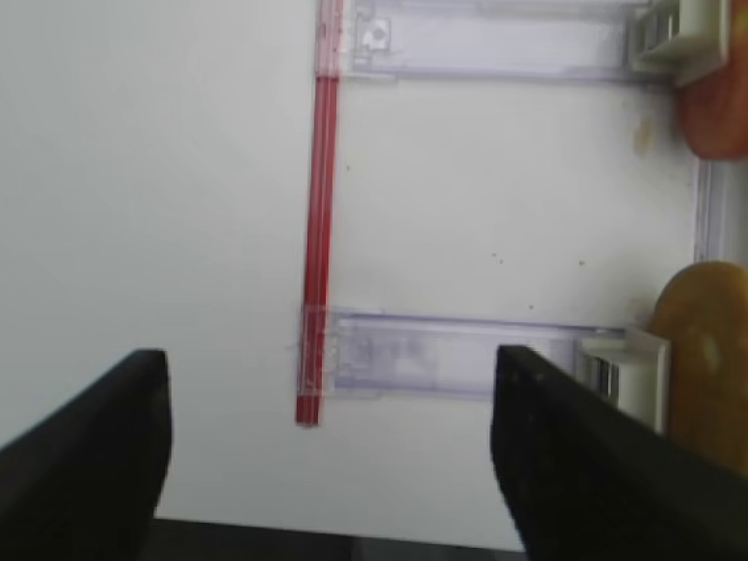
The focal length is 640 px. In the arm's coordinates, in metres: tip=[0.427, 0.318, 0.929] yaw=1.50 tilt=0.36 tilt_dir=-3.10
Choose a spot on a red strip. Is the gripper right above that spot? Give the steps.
Red strip: at (318, 244)
Where the gripper would land: (342, 298)
Error right in the picture ≈ -0.011 m
Error up in the picture ≈ 0.023 m
Picture right, in the arm's axes = (cos(yaw), sin(yaw)) = (cos(1.50), sin(1.50)) = (0.071, 0.997)
Picture up, in the arm's axes = (-sin(yaw), cos(yaw)) = (-0.997, 0.071)
Move = error right * picture right + error up * picture up = -0.011 * (0.071, 0.997) + 0.023 * (-0.997, 0.071) = (-0.024, -0.009) m
New position = tip + move = (0.427, 0.318) + (-0.024, -0.009) = (0.403, 0.309) m
Length of the move = sqrt((-0.024)^2 + (-0.009)^2) = 0.026 m
Lined up (within 0.02 m)? 0.026 >= 0.02, so no
